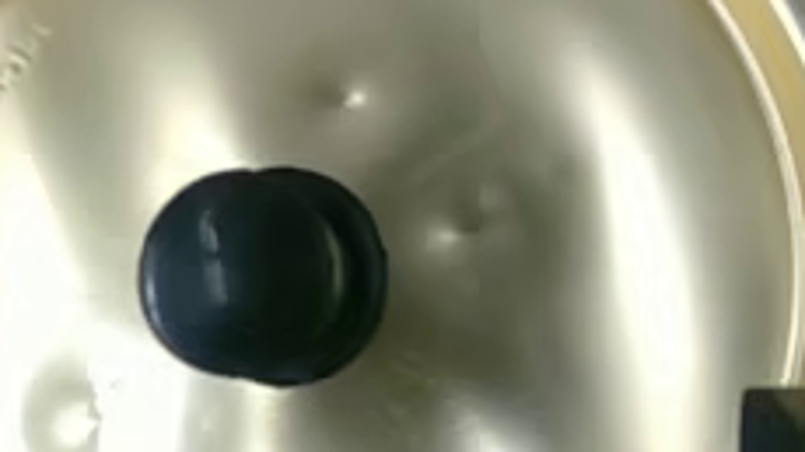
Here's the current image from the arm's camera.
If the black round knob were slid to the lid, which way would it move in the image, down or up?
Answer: up
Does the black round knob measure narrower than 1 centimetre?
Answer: no
